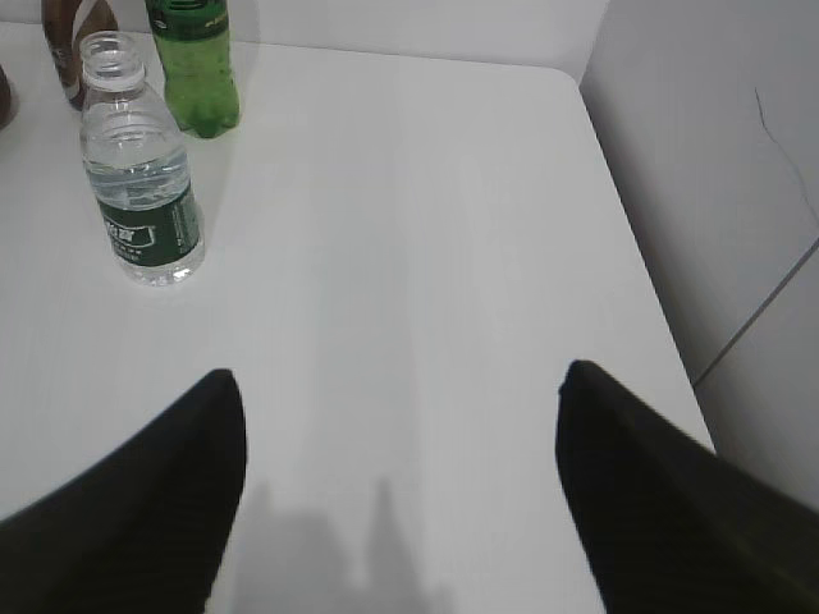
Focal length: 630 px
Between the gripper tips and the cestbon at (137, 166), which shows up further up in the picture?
the cestbon at (137, 166)

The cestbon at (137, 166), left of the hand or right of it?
left

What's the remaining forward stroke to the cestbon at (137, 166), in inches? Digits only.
10.2

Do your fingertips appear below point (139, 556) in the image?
no

